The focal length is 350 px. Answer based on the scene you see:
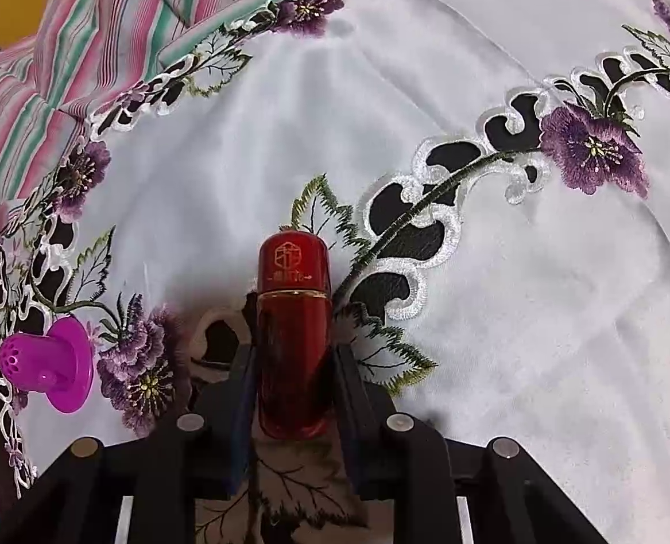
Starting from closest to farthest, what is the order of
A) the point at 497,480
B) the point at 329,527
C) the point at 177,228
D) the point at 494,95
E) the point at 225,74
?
1. the point at 497,480
2. the point at 329,527
3. the point at 494,95
4. the point at 177,228
5. the point at 225,74

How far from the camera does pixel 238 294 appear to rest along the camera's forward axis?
0.14m

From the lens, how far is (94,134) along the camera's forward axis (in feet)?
0.65

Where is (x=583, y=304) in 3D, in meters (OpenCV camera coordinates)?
(0.094, 0.013, 0.108)

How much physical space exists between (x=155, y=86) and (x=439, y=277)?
0.729 feet

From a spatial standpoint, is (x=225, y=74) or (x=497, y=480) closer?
(x=497, y=480)

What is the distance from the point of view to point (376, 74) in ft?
0.51

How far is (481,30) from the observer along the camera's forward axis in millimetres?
149

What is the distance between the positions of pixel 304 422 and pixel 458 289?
71mm

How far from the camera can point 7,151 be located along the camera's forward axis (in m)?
0.30

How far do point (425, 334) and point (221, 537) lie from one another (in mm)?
121

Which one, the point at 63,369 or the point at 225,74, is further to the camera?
the point at 225,74

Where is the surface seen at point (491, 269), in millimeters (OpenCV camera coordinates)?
(58, 0, 122)

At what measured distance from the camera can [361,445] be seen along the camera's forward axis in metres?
0.08

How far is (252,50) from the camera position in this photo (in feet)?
0.59

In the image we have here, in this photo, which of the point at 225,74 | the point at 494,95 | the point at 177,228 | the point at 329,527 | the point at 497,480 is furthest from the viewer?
the point at 225,74

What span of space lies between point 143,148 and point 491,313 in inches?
8.02

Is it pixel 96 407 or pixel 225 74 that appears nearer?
pixel 96 407

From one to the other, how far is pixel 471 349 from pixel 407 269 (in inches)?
1.48

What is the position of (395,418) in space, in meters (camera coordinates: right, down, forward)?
(0.016, 0.037, 0.082)

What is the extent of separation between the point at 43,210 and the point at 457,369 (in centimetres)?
29.0

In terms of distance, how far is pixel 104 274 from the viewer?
16.4 centimetres

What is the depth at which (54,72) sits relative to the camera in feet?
1.00
